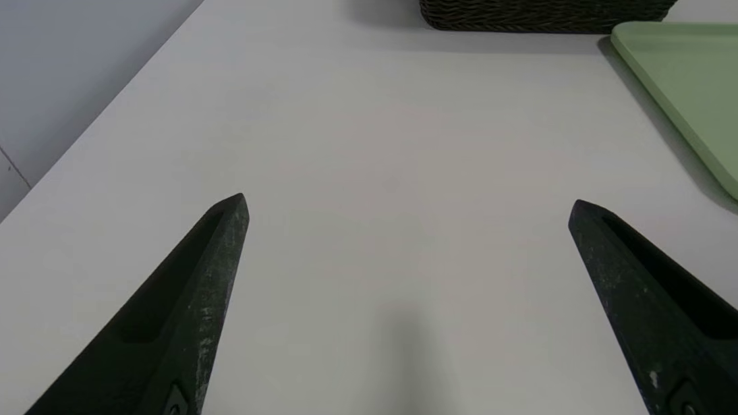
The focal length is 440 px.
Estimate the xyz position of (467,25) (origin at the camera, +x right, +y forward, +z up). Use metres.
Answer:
(0.098, 0.434, 0.179)

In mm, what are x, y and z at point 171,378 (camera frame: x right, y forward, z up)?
(-33, 72, -29)

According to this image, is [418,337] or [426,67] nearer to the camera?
[418,337]

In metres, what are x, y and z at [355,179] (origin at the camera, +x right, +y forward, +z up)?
(-0.008, 0.272, 0.017)

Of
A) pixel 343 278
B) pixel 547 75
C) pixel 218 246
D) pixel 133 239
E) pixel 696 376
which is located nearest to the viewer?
pixel 696 376

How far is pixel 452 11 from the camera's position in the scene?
0.422 meters

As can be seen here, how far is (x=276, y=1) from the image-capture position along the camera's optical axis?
50.7 centimetres

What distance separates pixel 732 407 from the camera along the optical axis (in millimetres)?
65

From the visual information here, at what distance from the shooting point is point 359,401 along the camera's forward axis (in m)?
0.172

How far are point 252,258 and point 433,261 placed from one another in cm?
9.4

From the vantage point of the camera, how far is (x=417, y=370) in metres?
0.181

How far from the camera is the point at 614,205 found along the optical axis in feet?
0.833

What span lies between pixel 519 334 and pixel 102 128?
0.312 metres

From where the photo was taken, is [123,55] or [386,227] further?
[123,55]

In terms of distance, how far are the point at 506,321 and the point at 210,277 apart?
147 mm

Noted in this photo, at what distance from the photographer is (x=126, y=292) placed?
213 millimetres

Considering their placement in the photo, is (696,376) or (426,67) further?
(426,67)

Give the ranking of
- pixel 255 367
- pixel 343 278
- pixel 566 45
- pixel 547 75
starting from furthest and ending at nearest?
1. pixel 566 45
2. pixel 547 75
3. pixel 343 278
4. pixel 255 367

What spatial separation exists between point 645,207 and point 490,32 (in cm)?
25.8

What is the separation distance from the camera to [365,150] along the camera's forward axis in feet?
0.967

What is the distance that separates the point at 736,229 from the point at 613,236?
20.0 cm

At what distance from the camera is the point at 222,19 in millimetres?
468

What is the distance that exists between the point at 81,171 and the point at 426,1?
33.1cm
